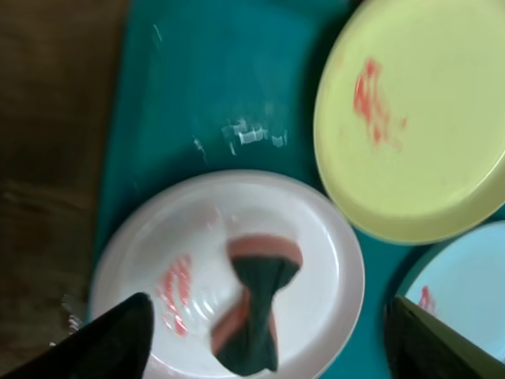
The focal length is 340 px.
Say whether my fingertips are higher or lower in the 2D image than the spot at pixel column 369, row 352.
Higher
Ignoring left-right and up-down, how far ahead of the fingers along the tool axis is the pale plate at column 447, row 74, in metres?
Around 0.181 m
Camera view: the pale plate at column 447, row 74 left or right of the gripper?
Right
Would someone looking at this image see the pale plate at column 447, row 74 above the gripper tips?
Yes
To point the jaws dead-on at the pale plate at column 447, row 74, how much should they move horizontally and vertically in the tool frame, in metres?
0.126 m to the right, 0.041 m up
